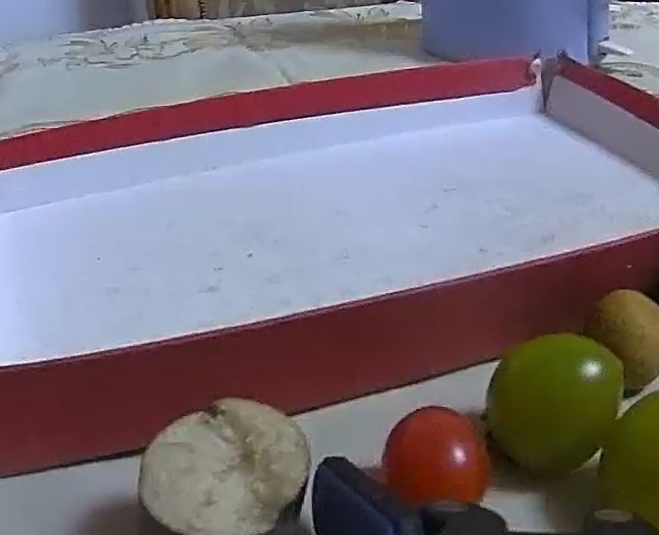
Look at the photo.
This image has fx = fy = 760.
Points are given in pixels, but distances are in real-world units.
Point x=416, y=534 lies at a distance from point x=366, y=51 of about fifty-two centimetres.
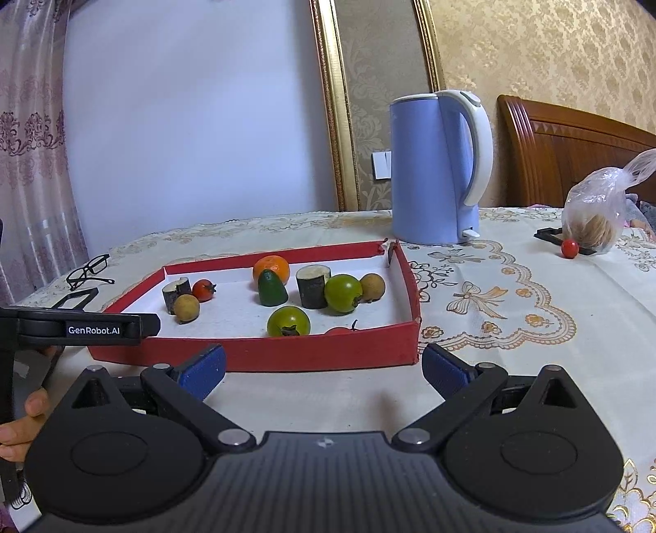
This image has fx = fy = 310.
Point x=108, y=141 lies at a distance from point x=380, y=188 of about one hundred seventeen centimetres.
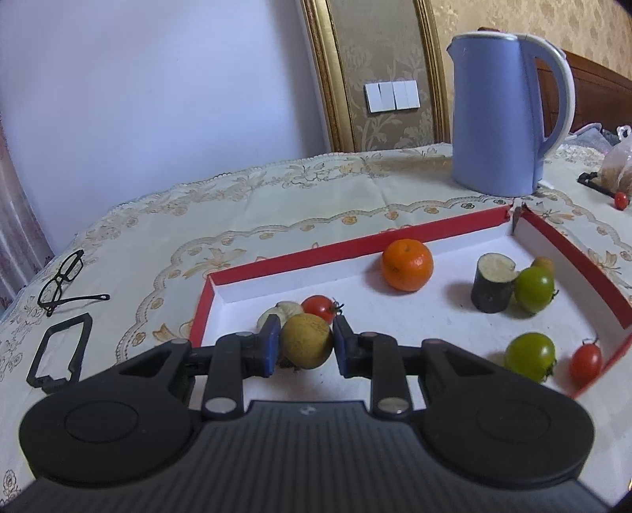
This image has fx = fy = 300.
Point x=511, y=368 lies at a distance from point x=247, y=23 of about one hundred centimetres.
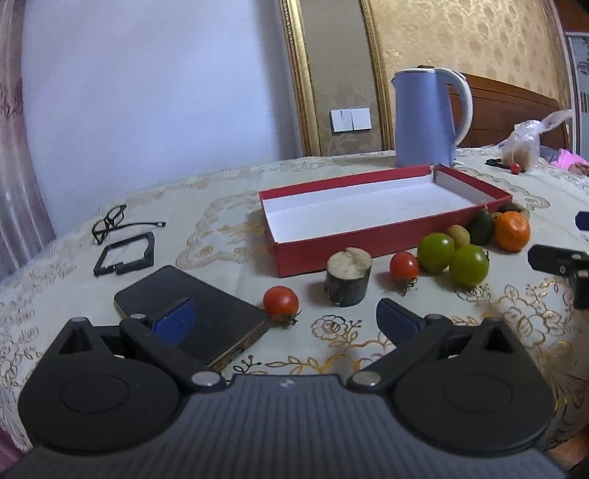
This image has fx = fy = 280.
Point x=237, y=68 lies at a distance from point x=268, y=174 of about sixty-two centimetres.
